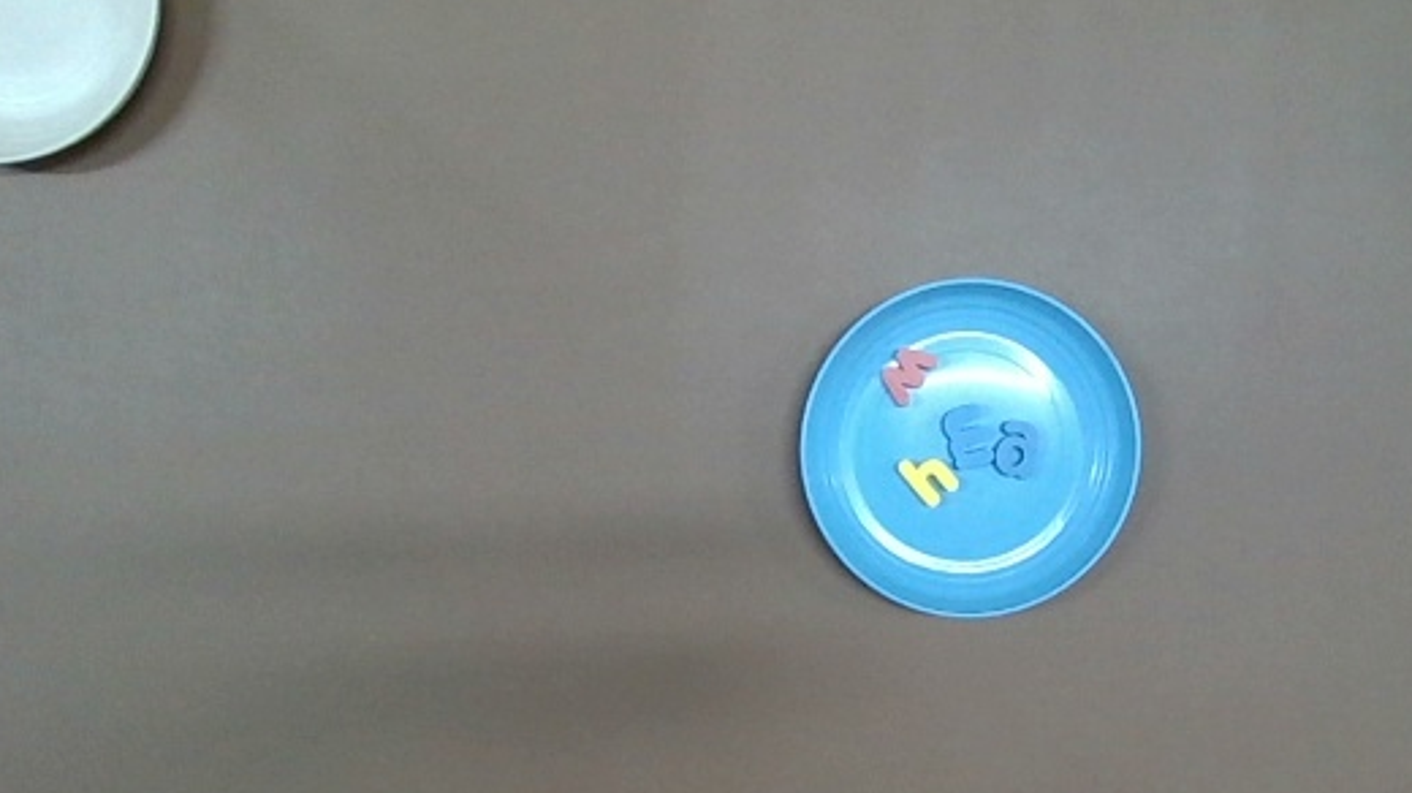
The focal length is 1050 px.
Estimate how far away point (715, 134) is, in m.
0.62
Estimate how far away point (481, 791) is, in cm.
64.8
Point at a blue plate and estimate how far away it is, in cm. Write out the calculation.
Pixel: (1016, 539)
Edges: (799, 448), (1141, 448)
Apparent size = 1141 - 799 = 342 px
Physical size ≈ 19.9 cm
Distance = focal length · physical size / apparent size = 1050 · 19.9 / 342 = 61.1 cm
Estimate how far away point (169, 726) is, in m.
0.64
